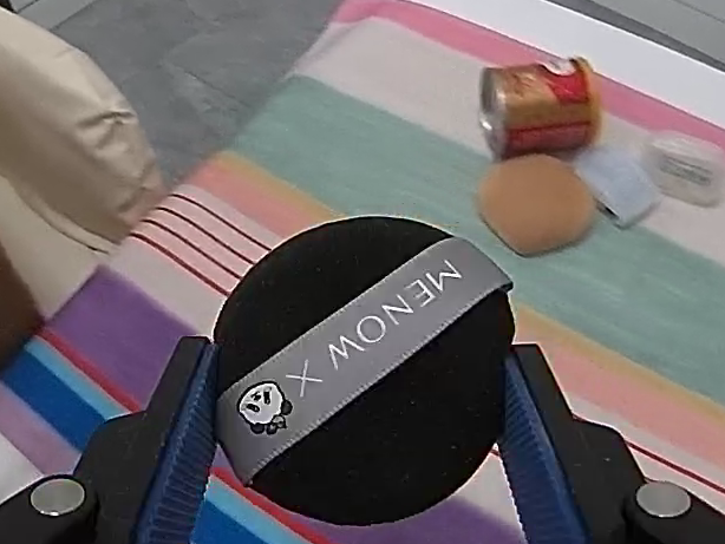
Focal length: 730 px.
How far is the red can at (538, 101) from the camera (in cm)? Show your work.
Actual size ≈ 5.2 cm
Edges: (534, 63), (544, 152)
Apparent size = √((544 - 534)² + (152 - 63)²) = 90 px
Depth = focal length × actual size / apparent size = 730 × 5.2 / 90 = 42.2 cm
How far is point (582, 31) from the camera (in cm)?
52.3
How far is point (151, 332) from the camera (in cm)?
36.9
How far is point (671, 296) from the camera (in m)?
0.369
